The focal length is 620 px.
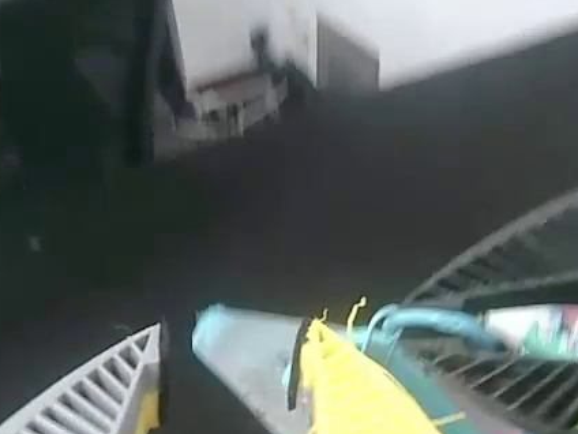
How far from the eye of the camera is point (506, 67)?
0.649m

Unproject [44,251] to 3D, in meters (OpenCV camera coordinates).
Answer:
(-0.213, 0.030, 0.523)

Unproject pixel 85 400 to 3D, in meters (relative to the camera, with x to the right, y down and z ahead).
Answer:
(-0.035, 0.031, 0.103)

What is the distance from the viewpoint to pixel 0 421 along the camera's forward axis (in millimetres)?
401

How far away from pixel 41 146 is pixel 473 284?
0.578 m

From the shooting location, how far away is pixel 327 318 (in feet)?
1.439

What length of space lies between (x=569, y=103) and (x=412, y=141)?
14.5 cm

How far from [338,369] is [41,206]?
20.24 inches

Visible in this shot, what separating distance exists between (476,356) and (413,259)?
0.322 meters

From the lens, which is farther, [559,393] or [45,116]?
[45,116]

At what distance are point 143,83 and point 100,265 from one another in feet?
0.944

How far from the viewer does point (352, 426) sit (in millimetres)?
99

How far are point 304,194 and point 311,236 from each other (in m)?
0.054

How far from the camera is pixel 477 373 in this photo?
0.150 m

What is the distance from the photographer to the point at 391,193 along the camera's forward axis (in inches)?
20.86

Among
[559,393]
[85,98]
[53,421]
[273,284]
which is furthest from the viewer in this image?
[85,98]

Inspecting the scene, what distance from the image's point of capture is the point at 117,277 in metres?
0.490

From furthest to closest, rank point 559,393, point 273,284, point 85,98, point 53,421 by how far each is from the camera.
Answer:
point 85,98
point 273,284
point 559,393
point 53,421

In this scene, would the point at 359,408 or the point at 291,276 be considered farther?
the point at 291,276

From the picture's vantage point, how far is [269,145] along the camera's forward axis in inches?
23.60

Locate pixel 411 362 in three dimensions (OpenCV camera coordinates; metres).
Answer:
(0.031, 0.037, 0.162)

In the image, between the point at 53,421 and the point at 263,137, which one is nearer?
the point at 53,421

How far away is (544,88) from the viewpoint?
616 mm
